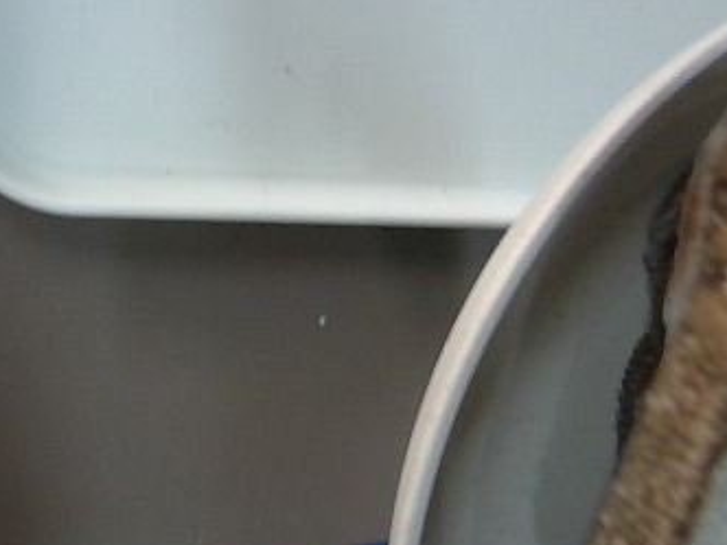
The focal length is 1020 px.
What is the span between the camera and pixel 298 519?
0.284 m

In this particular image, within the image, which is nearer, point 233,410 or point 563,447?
point 563,447

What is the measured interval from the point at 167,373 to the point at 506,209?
4.07 inches

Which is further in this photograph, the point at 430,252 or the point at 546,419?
the point at 430,252

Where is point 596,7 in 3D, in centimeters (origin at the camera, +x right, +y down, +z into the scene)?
(6.6, -7.5, 29.2)

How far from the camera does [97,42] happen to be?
0.244 meters

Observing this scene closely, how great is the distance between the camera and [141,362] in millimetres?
262

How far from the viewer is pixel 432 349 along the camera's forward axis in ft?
0.954

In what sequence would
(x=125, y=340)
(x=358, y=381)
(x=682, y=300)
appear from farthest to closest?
(x=358, y=381) > (x=125, y=340) > (x=682, y=300)

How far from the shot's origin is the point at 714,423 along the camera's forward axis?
0.502 ft

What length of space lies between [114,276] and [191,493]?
63 mm

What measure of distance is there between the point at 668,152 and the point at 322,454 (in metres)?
0.151

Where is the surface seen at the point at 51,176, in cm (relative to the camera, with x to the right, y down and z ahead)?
(-7.5, -2.3, 24.1)

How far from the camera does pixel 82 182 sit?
0.244 metres

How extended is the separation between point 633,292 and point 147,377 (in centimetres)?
13.8

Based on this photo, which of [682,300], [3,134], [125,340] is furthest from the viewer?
[125,340]

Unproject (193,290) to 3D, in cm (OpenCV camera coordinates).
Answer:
(-4.4, 0.5, 26.4)

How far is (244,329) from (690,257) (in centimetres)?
13.9

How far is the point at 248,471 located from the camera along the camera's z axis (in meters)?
0.276

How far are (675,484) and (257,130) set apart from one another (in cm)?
14.6

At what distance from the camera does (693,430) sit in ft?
0.506

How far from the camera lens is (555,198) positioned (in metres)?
0.153
